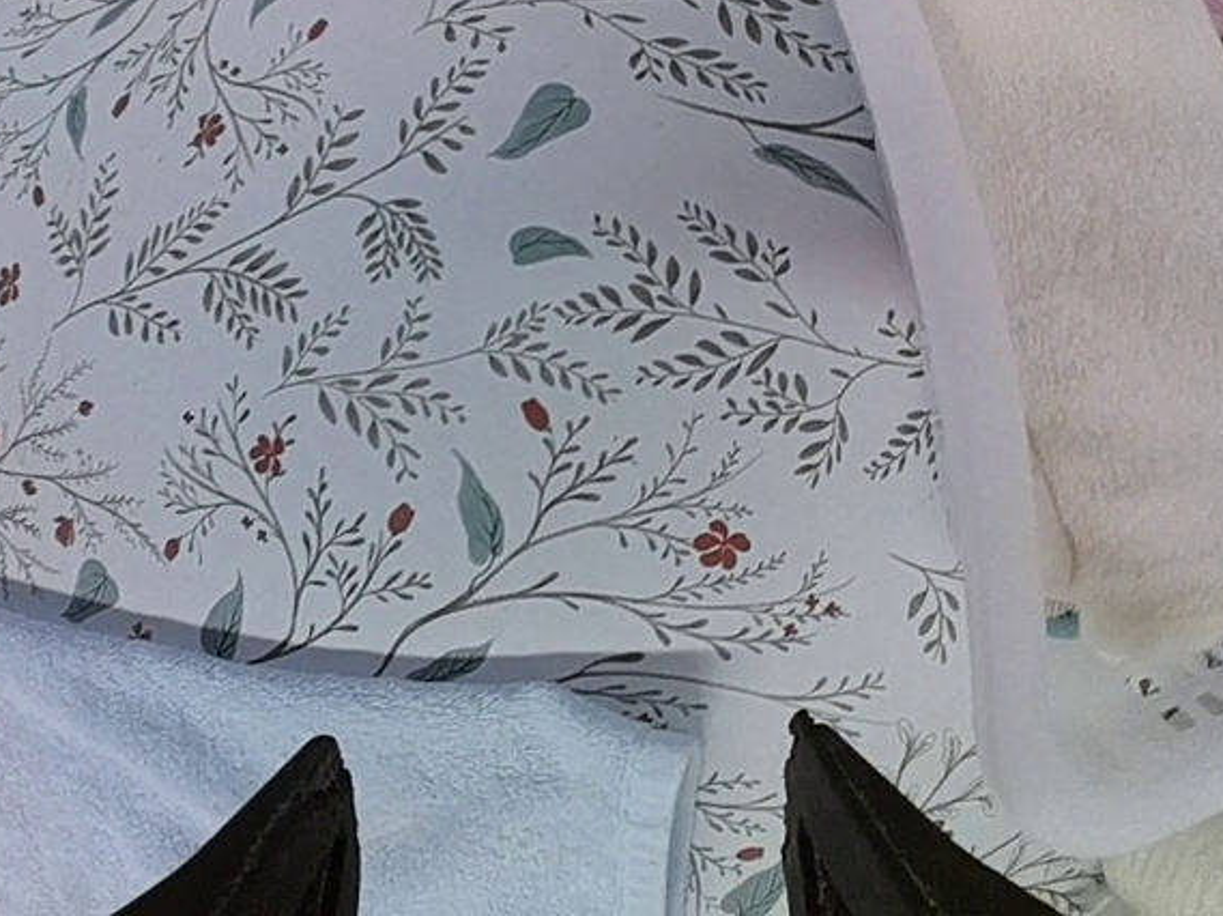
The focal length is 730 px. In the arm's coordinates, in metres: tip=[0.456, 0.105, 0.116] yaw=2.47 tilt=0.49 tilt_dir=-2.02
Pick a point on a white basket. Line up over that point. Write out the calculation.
White basket: at (1103, 760)
Spot straight below the gripper: (612, 595)
Gap right in the picture ≈ 0.103 m
Gap up in the picture ≈ -0.022 m
Picture right, in the arm's axes = (cos(yaw), sin(yaw)) = (cos(2.47), sin(2.47)) = (-0.783, 0.622)
Picture up, in the arm's axes = (-sin(yaw), cos(yaw)) = (-0.622, -0.783)
Move = gap right * picture right + gap up * picture up = 0.103 * (-0.783, 0.622) + (-0.022) * (-0.622, -0.783) = (-0.067, 0.081) m
Target = tip + move = (0.456, 0.105) + (-0.067, 0.081) = (0.389, 0.186) m
Length of the move = sqrt((-0.067)^2 + 0.081^2) = 0.105 m
Lined up before the move (within 0.02 m)? 0.105 >= 0.02, so no
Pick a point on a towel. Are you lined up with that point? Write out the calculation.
Towel: at (52, 764)
Spot straight below the gripper: (612, 595)
Gap right in the picture ≈ -0.223 m
Gap up in the picture ≈ -0.088 m
Picture right, in the arm's axes = (cos(yaw), sin(yaw)) = (cos(2.47), sin(2.47)) = (-0.783, 0.622)
Picture up, in the arm's axes = (-sin(yaw), cos(yaw)) = (-0.622, -0.783)
Move = gap right * picture right + gap up * picture up = -0.223 * (-0.783, 0.622) + (-0.088) * (-0.622, -0.783) = (0.229, -0.070) m
Target = tip + move = (0.456, 0.105) + (0.229, -0.070) = (0.685, 0.035) m
Length of the move = sqrt(0.229^2 + (-0.070)^2) = 0.239 m
Lined up (within 0.02 m)? 0.239 >= 0.02, so no
